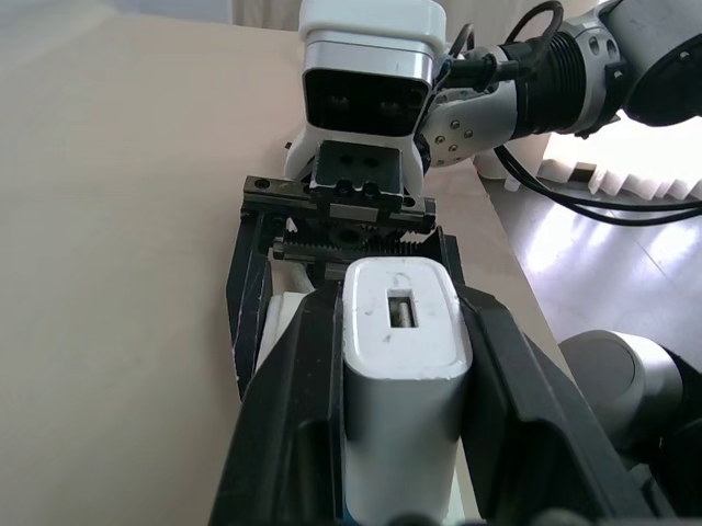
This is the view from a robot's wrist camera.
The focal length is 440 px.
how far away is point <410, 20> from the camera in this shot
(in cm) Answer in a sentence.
Relative to the camera, point <410, 20> sits at a depth of 13 centimetres.
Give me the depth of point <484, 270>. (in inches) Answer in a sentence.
Along the camera's viewing axis, point <484, 270> is 9 inches out.
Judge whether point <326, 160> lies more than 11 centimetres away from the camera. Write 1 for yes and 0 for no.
1
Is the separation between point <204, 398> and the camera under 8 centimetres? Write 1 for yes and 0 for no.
0
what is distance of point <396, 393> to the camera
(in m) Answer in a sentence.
Measured from the camera, point <396, 393> is 0.07 metres away.
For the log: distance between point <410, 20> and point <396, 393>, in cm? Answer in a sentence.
Taking depth into account, point <410, 20> and point <396, 393> are 11 centimetres apart.
